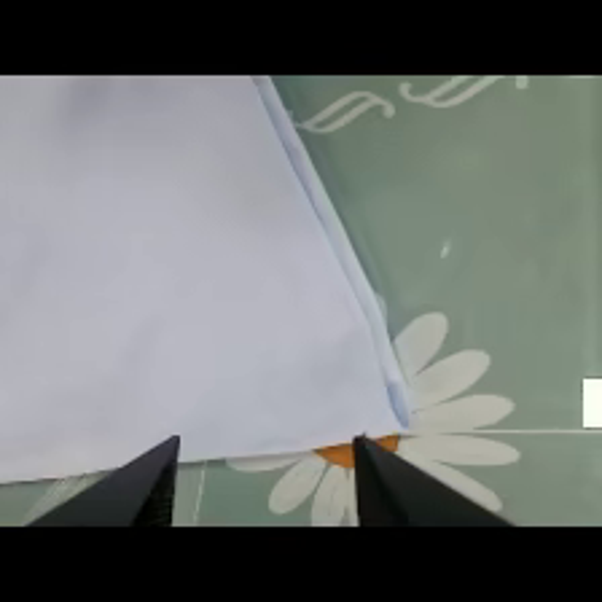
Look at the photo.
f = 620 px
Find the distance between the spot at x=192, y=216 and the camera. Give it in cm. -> 22.9 centimetres
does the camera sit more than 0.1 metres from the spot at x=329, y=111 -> Yes
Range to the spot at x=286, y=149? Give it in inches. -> 8.1 inches
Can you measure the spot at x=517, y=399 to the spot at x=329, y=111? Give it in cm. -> 12.3 centimetres
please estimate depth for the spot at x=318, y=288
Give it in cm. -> 22.7 centimetres
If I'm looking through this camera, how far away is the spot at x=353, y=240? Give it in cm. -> 21.4 centimetres
